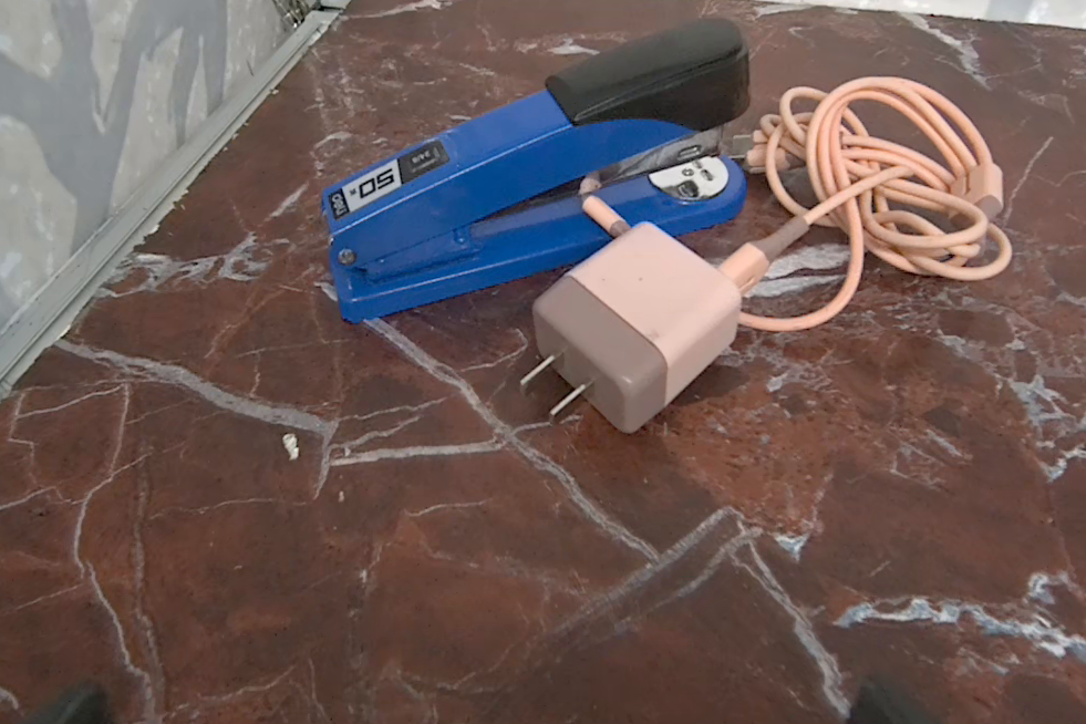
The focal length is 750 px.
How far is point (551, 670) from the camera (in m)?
0.174
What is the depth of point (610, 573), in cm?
18.7
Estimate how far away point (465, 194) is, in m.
0.234
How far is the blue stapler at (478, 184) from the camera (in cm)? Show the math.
Real size ≈ 13.9 cm
Edges: (328, 225), (743, 112)
Size in pixels = √((743 - 328)² + (225 - 112)²) = 430 px
Distance = focal length · real size / size in pixels = 750 · 13.9 / 430 = 24.2 cm
